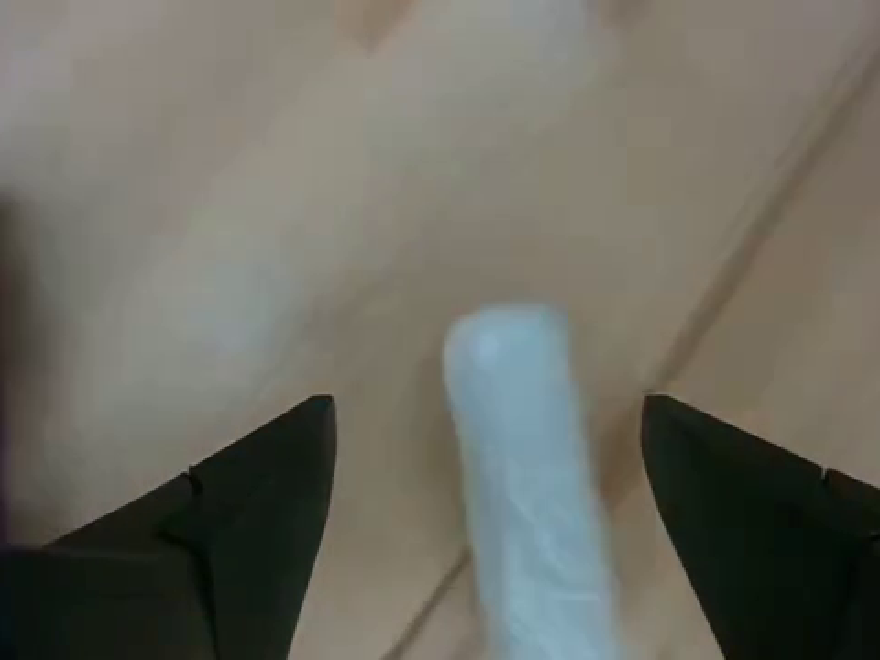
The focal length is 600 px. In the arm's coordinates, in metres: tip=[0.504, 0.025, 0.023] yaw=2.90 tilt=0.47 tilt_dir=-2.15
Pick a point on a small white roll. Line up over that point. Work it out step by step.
Small white roll: pixel (534, 506)
Spot straight below the gripper: (478, 420)
Offset right in the picture ≈ 0.013 m
Offset up in the picture ≈ -0.018 m
Picture right, in the arm's axes = (cos(yaw), sin(yaw)) = (cos(2.90), sin(2.90)) = (-0.971, 0.239)
Picture up, in the arm's axes = (-sin(yaw), cos(yaw)) = (-0.239, -0.971)
Move = offset right × picture right + offset up × picture up = 0.013 × (-0.971, 0.239) + (-0.018) × (-0.239, -0.971) = (-0.008, 0.021) m
Target = tip + move = (0.504, 0.025) + (-0.008, 0.021) = (0.496, 0.046) m
Distance to move = √((-0.008)² + 0.021²) = 0.022 m
Lined up before the move (within 0.02 m)? 0.022 ≥ 0.02, so no
